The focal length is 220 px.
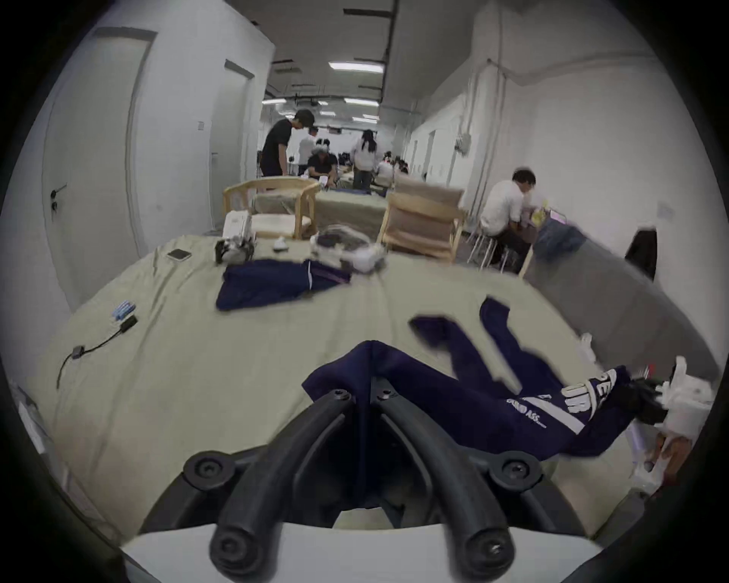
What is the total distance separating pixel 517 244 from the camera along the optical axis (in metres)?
1.727

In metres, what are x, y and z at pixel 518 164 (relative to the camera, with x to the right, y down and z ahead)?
(2.371, -1.972, 2.387)

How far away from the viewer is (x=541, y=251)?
2.531ft

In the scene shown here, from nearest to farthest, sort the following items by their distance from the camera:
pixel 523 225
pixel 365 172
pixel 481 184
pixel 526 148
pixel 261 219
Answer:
pixel 261 219 → pixel 523 225 → pixel 526 148 → pixel 481 184 → pixel 365 172

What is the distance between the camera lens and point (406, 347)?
0.476 meters

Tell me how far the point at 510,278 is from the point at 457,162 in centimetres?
354.2

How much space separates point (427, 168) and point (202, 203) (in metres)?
5.510

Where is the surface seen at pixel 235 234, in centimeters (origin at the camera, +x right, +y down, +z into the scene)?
(-46.8, -21.1, 67.8)

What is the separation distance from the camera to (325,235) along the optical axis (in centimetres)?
84.0

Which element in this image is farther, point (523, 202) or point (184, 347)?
point (523, 202)

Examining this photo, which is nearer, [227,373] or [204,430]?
[204,430]

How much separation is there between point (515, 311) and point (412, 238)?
0.837 meters

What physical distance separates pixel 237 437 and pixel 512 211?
7.433ft

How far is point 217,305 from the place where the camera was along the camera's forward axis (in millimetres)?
486

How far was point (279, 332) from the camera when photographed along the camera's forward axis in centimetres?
45.7

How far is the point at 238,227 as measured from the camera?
26.95 inches

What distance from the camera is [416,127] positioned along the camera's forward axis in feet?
19.439

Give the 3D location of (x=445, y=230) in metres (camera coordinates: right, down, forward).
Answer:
(0.516, -0.390, 1.274)

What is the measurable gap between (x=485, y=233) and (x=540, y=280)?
3.925 feet

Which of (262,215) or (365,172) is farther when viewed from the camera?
(365,172)

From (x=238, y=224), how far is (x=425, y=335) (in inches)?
28.93

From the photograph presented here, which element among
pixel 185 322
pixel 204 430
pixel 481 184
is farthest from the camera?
pixel 481 184

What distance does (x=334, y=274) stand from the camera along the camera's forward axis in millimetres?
667
